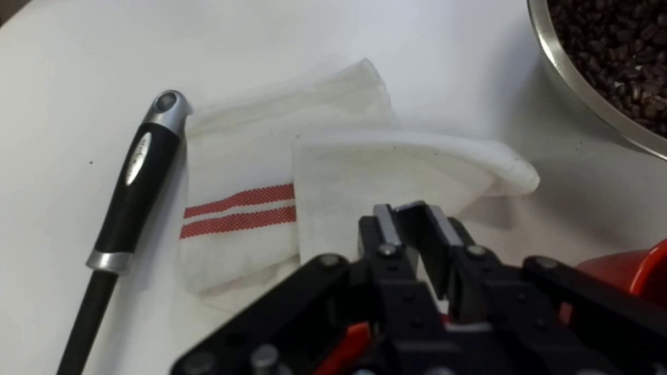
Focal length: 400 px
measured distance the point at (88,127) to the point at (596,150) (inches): 14
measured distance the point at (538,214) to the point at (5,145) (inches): 15
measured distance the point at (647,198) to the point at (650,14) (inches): 5
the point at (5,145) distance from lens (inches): 12
